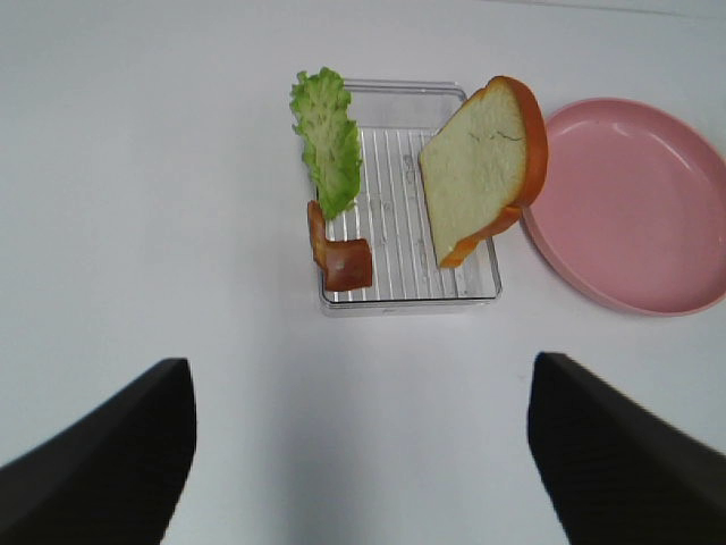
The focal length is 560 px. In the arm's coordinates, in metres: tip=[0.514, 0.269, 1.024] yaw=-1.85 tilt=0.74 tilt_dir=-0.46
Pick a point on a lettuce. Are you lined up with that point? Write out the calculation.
Lettuce: at (321, 99)
Going straight down, the gripper lands at: (281, 439)
Gap right in the picture ≈ 0.014 m
Gap up in the picture ≈ 0.243 m
Picture right, in the arm's axes = (cos(yaw), sin(yaw)) = (cos(-1.85), sin(-1.85)) = (-0.276, -0.961)
Picture up, in the arm's axes = (-sin(yaw), cos(yaw)) = (0.961, -0.276)
Move = gap right × picture right + gap up × picture up = 0.014 × (-0.276, -0.961) + 0.243 × (0.961, -0.276) = (0.230, -0.081) m
Goal = tip + move = (0.514, 0.269) + (0.230, -0.081) = (0.744, 0.188) m
Distance to move = √(0.230² + (-0.081)²) = 0.244 m
Lined up (within 0.02 m)? 0.244 ≥ 0.02, so no
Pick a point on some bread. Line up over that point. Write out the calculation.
Bread: at (484, 161)
Going straight down, the gripper lands at: (281, 439)
Gap right in the picture ≈ 0.127 m
Gap up in the picture ≈ 0.184 m
Picture right, in the arm's axes = (cos(yaw), sin(yaw)) = (cos(-1.85), sin(-1.85)) = (-0.276, -0.961)
Picture up, in the arm's axes = (-sin(yaw), cos(yaw)) = (0.961, -0.276)
Move = gap right × picture right + gap up × picture up = 0.127 × (-0.276, -0.961) + 0.184 × (0.961, -0.276) = (0.142, -0.173) m
Goal = tip + move = (0.514, 0.269) + (0.142, -0.173) = (0.656, 0.096) m
Distance to move = √(0.142² + (-0.173)²) = 0.224 m
Lined up already (within 0.02 m)? 0.224 ≥ 0.02, so no
